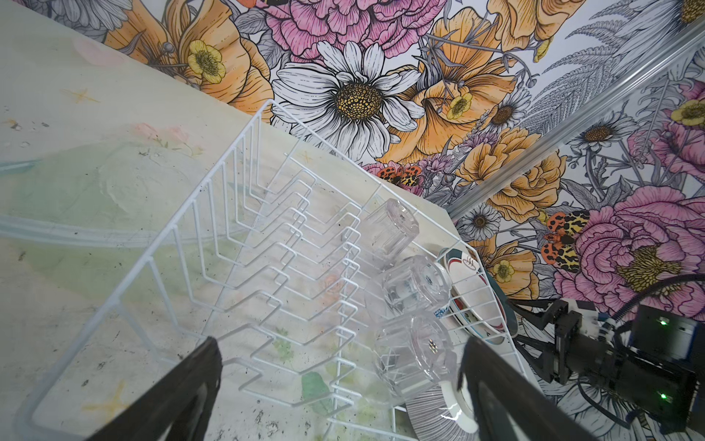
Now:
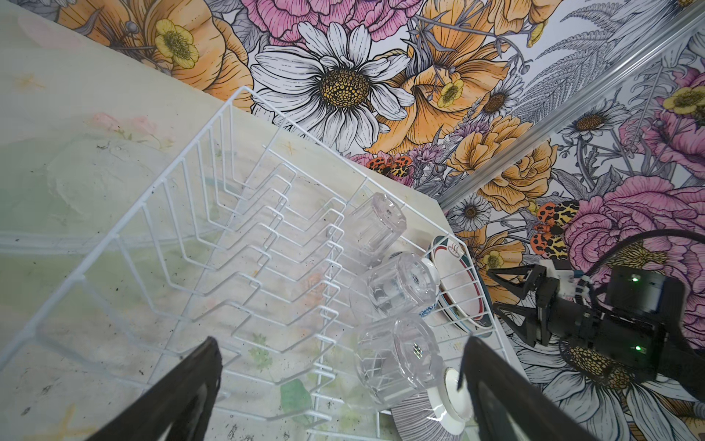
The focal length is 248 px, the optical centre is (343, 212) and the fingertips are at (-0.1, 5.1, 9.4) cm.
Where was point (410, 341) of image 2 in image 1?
[425, 338]
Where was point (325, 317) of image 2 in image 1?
[342, 315]
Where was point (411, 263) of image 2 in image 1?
[424, 265]
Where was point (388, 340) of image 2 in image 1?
[403, 336]
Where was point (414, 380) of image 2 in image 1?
[430, 372]
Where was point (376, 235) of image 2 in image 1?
[389, 239]
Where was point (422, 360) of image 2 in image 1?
[437, 355]
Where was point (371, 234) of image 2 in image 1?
[384, 238]
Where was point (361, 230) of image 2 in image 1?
[375, 234]
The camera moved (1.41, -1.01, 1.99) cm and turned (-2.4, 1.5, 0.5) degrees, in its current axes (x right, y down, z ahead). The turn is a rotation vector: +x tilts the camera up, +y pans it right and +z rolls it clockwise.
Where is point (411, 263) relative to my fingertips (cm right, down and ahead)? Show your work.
In image 1: (424, 265)
Lens distortion: small
Without the rotation = (424, 265) rotated by (2.4, -1.5, -0.5) degrees = (417, 253)
Disparity in y = 253 - 263 = -10 px
Pixels from centre = 253 - 212 = 41 px
Depth = (focal length × move down - pixels from centre × move ahead) / disparity = (248 × (-1.01) - 41 × 1.99) / (-10) = (-250.48 - 81.59) / (-10) = -332.07 / (-10) = 33.2 cm
Right of the camera ≈ 9.2 cm
Down from the camera ≈ 6.4 cm
Offset = (right, down, depth) - fingertips = (9.2, 6.4, 33.2) - (-0.1, 5.1, 9.4) = (9.3, 1.3, 23.8) cm
Between the fingers? no
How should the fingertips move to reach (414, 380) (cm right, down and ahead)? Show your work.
In image 1: (430, 372)
Lens distortion: small
Without the rotation = (430, 372) rotated by (2.4, -1.5, -0.5) degrees = (422, 356)
Disparity in y = 356 - 380 = -24 px
Pixels from centre = 356 - 212 = 144 px
Depth = (focal length × move down - pixels from centre × move ahead) / disparity = (248 × (-1.01) - 144 × 1.99) / (-24) = (-250.48 - 286.56) / (-24) = -537.04 / (-24) = 22.4 cm
Right of the camera ≈ 6.4 cm
Down from the camera ≈ 14.3 cm
Offset = (right, down, depth) - fingertips = (6.4, 14.3, 22.4) - (-0.1, 5.1, 9.4) = (6.5, 9.2, 13.0) cm
Between the fingers? no
